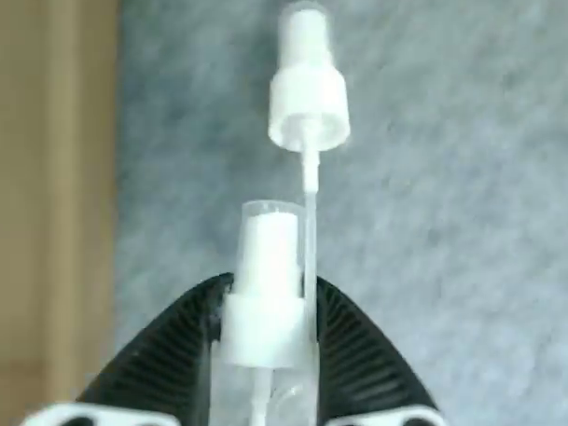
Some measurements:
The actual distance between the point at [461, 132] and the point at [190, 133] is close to 4 in.
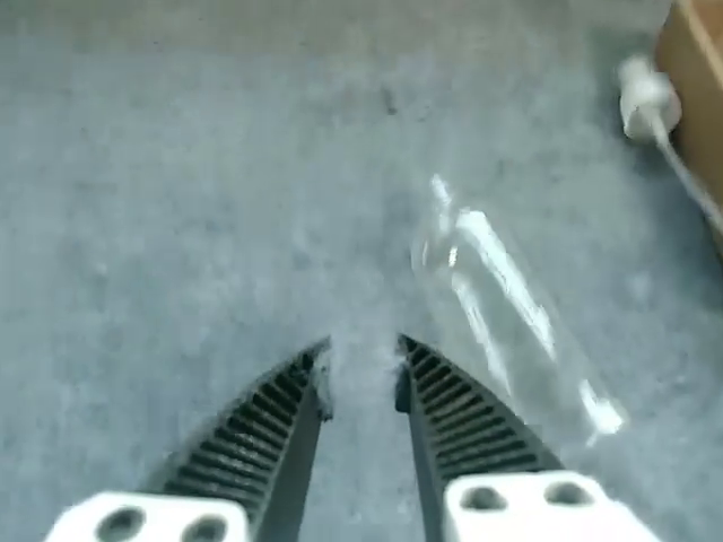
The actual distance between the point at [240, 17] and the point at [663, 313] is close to 11 in.
